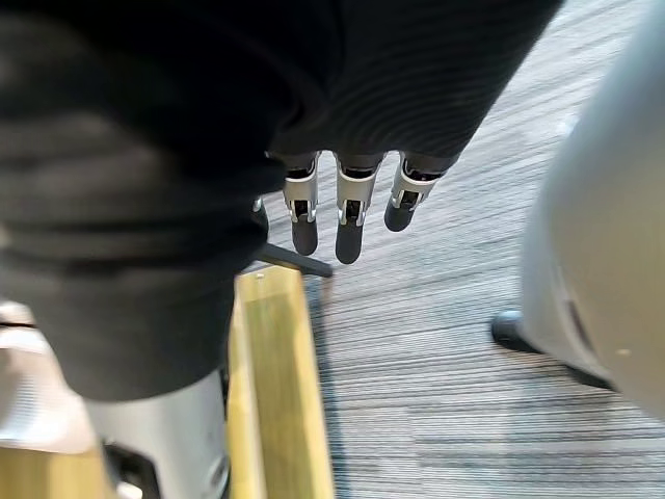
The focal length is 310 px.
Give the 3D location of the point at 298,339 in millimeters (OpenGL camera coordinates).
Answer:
(-47, -139, -571)

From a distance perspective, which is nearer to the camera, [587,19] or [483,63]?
[483,63]

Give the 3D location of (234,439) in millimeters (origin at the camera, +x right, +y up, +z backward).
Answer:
(-112, -218, -390)

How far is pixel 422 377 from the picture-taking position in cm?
57.1

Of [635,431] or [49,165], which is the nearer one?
[49,165]

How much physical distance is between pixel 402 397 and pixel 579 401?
26.7cm

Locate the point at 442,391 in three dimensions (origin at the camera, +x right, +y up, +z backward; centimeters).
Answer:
(20.7, -22.6, -55.4)

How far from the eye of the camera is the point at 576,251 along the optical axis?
0.14 meters

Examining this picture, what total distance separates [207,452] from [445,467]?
615mm

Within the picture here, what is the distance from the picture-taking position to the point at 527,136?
0.53 m

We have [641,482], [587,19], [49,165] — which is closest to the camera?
[49,165]

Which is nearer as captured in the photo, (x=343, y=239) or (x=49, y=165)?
(x=49, y=165)

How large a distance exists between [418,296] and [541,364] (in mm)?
213

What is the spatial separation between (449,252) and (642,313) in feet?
1.53

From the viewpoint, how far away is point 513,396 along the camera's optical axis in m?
0.50

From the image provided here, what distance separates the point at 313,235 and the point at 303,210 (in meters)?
0.02

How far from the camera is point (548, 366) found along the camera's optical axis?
48.8 centimetres

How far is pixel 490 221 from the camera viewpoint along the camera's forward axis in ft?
1.78

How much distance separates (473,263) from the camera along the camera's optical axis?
54.9 centimetres

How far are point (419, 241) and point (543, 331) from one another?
40.6 centimetres

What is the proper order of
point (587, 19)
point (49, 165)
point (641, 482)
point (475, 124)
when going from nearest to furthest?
point (49, 165), point (475, 124), point (641, 482), point (587, 19)

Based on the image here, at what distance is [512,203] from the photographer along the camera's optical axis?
530 millimetres

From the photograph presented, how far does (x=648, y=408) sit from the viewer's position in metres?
0.14
